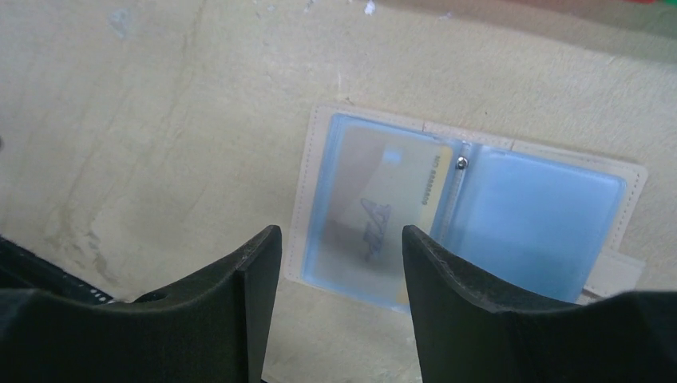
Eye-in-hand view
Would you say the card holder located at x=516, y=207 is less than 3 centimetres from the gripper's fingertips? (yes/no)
No.
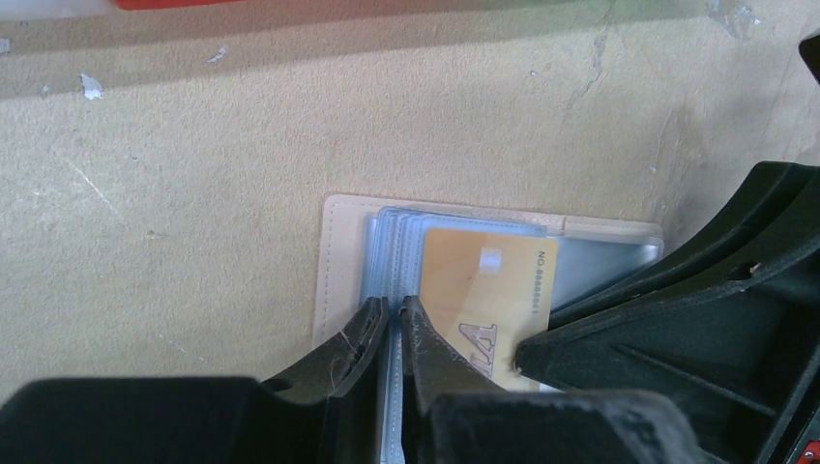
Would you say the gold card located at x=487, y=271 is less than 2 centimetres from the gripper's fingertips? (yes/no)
No.
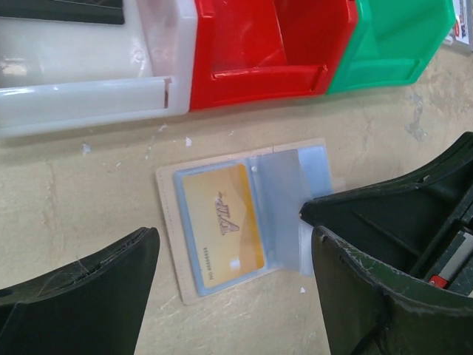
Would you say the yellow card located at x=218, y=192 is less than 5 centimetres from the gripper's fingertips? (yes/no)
No.
